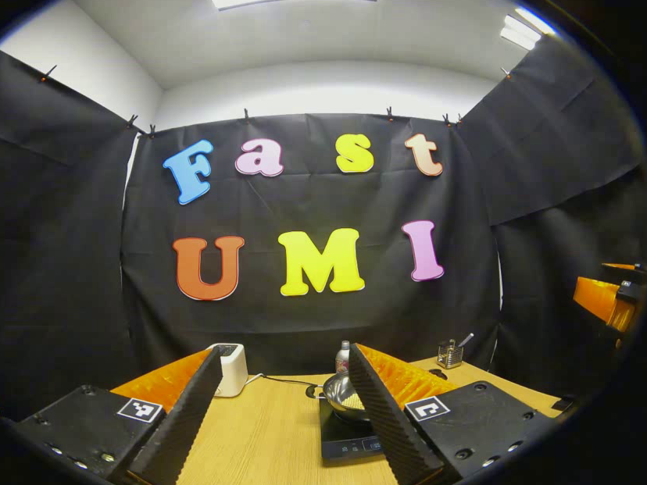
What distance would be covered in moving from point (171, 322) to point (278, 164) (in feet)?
3.216

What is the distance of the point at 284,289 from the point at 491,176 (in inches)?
48.83

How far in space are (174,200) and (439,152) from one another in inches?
55.62

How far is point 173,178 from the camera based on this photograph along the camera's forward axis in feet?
3.423

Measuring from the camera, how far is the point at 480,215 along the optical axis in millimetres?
1110

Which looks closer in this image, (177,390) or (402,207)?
(177,390)

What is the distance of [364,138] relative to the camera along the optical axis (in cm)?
126.7

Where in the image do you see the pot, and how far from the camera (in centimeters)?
[341,396], 51.1 centimeters

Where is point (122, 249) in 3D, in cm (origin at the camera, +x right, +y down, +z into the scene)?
(-92.7, 3.7, 88.6)

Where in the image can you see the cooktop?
[348, 443]

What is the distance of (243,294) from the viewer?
0.967 metres

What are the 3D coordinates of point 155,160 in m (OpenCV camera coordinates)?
(-0.875, -0.506, 1.044)

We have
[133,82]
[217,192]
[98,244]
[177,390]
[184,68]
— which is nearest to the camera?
[177,390]

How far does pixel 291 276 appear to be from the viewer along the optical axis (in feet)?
3.362

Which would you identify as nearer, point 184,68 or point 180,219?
point 180,219

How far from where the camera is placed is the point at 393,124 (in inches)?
51.33

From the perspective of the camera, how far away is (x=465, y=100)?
1.606m

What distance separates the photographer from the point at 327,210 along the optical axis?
1.134 meters

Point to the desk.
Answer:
(269, 458)

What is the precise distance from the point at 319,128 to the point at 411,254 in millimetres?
902
